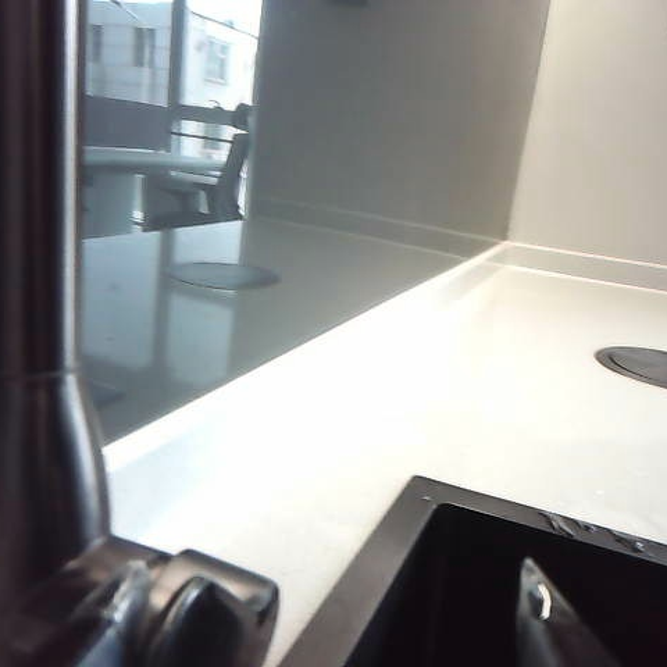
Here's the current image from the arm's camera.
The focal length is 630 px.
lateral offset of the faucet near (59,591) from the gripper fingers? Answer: Looks like 8 cm left.
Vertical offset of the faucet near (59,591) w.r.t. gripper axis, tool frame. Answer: You need 6 cm down.
